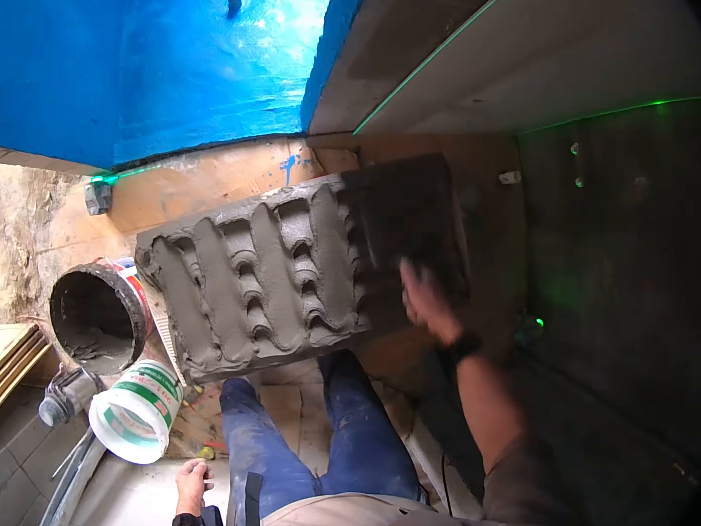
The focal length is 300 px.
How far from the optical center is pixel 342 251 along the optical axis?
0.653 meters

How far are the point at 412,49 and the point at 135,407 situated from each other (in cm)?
109.4

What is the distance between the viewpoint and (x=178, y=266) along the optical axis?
0.568 metres

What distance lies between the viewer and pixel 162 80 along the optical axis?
2.534 feet

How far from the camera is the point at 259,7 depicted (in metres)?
0.806

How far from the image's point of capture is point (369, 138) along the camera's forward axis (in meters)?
0.963

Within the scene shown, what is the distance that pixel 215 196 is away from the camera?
0.893 meters

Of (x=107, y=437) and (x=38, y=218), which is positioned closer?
(x=107, y=437)

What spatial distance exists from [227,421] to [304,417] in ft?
1.451

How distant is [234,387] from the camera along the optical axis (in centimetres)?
87.7

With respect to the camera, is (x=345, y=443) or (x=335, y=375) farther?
(x=335, y=375)

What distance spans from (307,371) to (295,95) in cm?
97.1

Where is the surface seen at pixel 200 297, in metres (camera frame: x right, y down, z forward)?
(-0.316, 0.075, 0.586)

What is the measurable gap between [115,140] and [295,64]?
27.40 inches

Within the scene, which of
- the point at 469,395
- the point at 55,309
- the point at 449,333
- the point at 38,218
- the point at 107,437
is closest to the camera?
the point at 469,395

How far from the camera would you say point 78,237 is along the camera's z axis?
30.18 inches

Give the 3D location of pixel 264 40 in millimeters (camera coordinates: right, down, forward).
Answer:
(-276, -806, 844)

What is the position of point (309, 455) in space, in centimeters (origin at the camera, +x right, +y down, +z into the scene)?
(-14.4, 83.7, 111.3)

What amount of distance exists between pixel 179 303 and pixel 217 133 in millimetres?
568

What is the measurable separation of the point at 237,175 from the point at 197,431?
1016 millimetres

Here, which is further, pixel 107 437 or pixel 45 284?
pixel 45 284

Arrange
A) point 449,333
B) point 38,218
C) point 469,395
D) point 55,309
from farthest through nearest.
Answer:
point 38,218 > point 55,309 > point 449,333 > point 469,395

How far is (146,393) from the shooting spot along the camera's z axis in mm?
709
